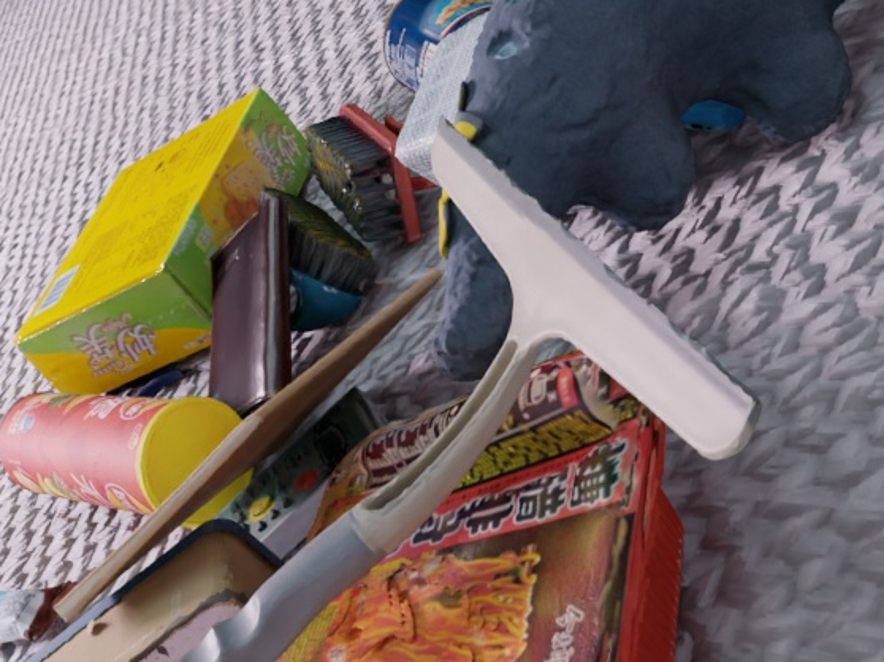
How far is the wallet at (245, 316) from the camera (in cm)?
84.5
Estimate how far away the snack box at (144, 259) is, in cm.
101.3
